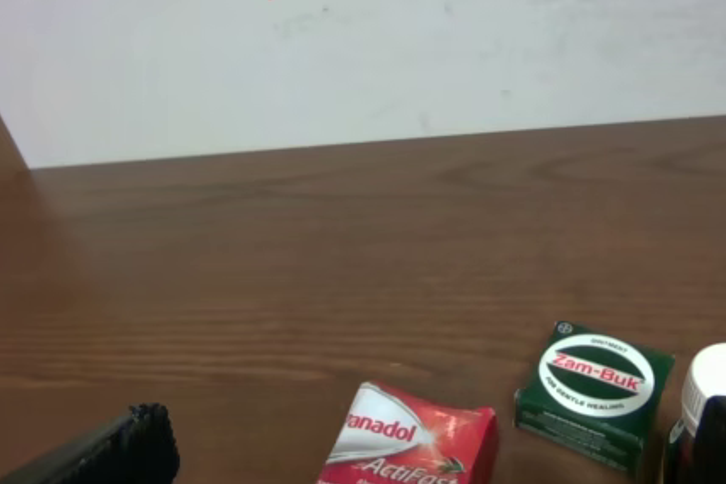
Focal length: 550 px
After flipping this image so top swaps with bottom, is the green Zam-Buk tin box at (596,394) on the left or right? Right.
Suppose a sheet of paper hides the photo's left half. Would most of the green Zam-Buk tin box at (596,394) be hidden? No.
